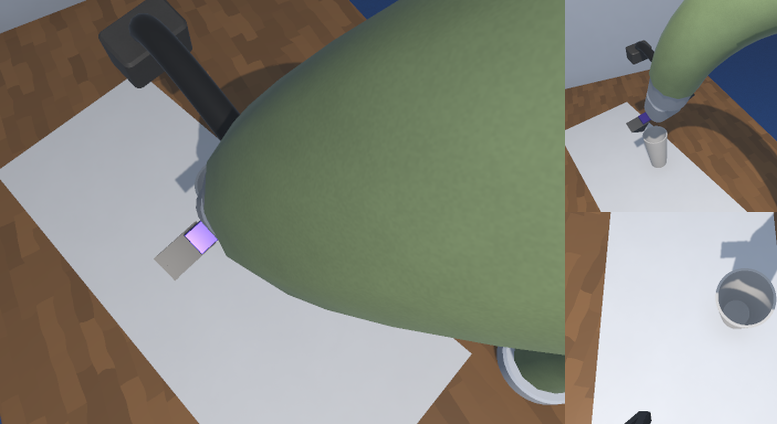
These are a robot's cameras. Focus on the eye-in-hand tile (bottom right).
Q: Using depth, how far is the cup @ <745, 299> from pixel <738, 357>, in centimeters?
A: The distance from the cup @ <745, 299> to pixel <738, 357> is 8.6 centimeters.
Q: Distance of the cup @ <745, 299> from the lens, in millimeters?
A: The cup @ <745, 299> sits 339 millimeters from the camera.
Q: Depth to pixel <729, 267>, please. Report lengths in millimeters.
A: The camera sees pixel <729, 267> at a depth of 371 millimeters.
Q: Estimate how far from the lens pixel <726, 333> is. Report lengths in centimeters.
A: Along the camera's viewing axis, pixel <726, 333> is 35.8 centimeters out.
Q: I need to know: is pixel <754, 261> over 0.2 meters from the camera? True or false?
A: True.
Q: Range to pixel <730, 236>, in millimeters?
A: Pixel <730, 236> lies at roughly 378 millimeters from the camera.
